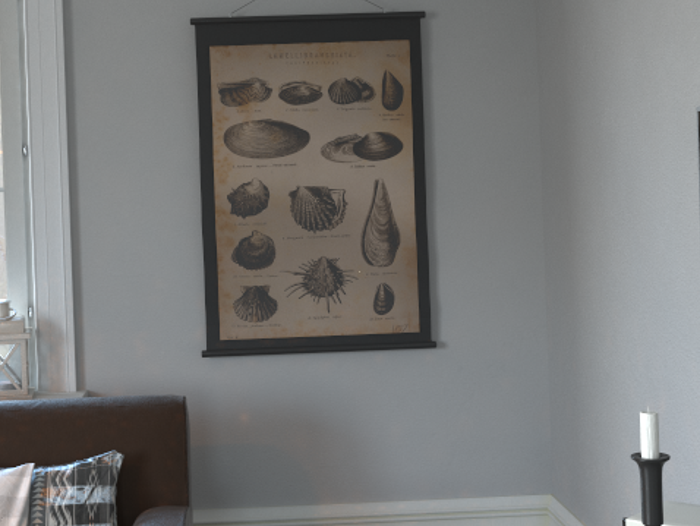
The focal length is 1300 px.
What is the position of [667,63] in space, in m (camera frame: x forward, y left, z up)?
(3.16, -0.76, 0.48)

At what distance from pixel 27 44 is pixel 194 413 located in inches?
53.6

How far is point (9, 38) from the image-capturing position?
170 inches

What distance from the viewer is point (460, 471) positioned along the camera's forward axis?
4.49m

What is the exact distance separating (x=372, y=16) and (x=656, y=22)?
132 centimetres

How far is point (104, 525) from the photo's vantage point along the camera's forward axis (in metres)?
3.59

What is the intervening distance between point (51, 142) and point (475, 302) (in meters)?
1.53

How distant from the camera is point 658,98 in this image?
3235 millimetres

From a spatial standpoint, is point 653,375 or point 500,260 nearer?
point 653,375

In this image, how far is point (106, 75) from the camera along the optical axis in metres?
4.31

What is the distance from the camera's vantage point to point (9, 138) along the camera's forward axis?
170 inches

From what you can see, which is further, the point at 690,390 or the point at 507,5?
the point at 507,5

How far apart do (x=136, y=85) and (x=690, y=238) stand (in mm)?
2032

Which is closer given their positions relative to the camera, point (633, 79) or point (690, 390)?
point (690, 390)

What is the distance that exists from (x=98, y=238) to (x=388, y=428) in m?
1.18

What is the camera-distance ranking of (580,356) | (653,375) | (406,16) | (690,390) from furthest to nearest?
(406,16)
(580,356)
(653,375)
(690,390)

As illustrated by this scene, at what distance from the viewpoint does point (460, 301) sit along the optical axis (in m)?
4.46

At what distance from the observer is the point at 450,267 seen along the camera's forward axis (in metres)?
4.45

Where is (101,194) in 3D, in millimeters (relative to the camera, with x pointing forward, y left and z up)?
(4328, 835, 231)

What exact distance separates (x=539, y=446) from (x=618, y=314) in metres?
0.99

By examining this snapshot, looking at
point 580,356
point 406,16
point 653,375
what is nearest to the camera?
point 653,375

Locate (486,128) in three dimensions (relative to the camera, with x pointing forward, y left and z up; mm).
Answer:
(4436, -465, 460)

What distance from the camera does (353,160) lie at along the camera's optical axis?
436 cm
